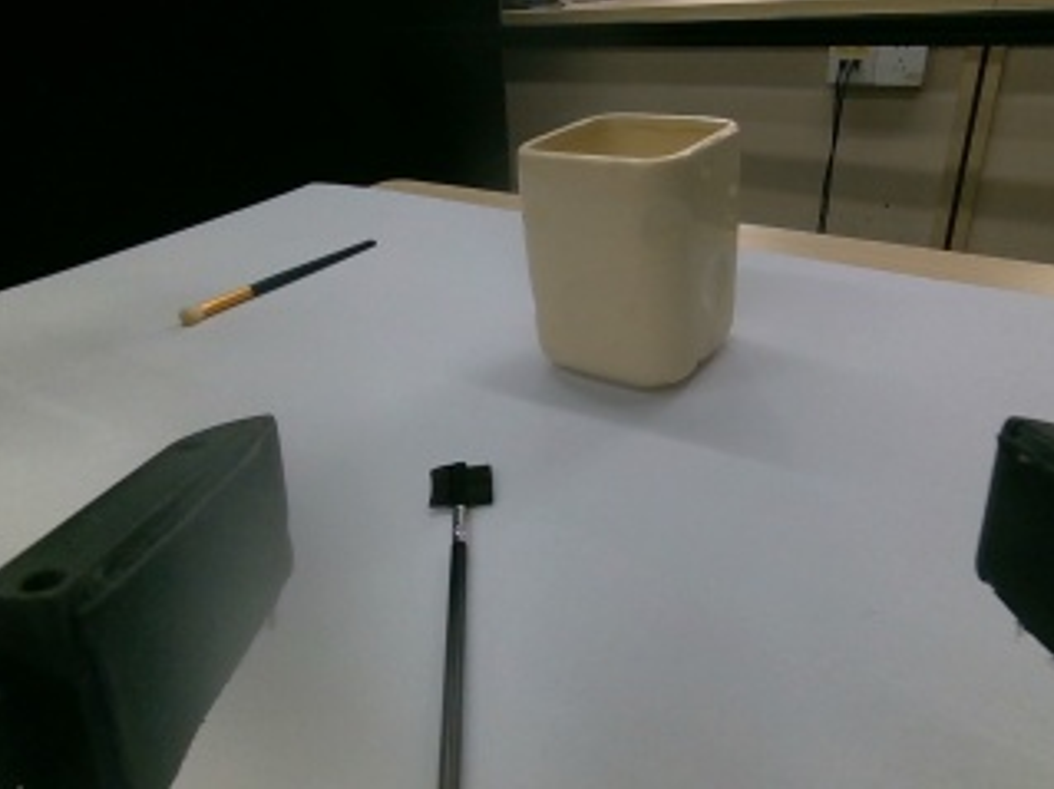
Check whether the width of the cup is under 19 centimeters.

yes

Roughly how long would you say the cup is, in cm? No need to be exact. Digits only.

14

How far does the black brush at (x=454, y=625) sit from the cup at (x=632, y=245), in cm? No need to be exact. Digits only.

16

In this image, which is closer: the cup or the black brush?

black brush

